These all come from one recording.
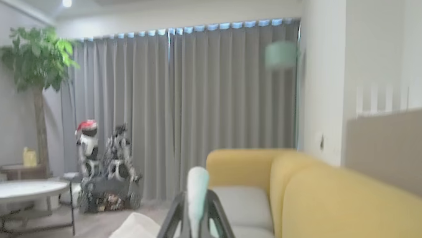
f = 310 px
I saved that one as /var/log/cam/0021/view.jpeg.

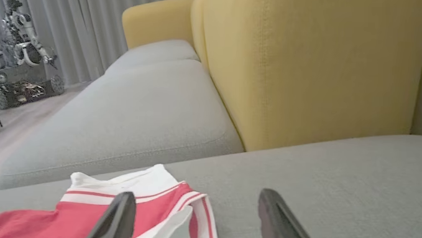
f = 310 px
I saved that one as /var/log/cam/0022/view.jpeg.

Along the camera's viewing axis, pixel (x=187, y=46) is 2.27 m out.
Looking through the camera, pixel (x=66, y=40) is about 3.59 m away.
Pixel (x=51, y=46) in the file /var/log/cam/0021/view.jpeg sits 3.27 m from the camera.
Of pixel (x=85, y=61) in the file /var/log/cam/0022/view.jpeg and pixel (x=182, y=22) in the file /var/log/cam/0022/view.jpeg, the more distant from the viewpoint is pixel (x=85, y=61) in the file /var/log/cam/0022/view.jpeg.
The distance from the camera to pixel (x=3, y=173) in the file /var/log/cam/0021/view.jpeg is 2.67 m.
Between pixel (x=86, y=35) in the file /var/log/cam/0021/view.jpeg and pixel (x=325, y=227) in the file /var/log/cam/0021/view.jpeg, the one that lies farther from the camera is pixel (x=86, y=35) in the file /var/log/cam/0021/view.jpeg.
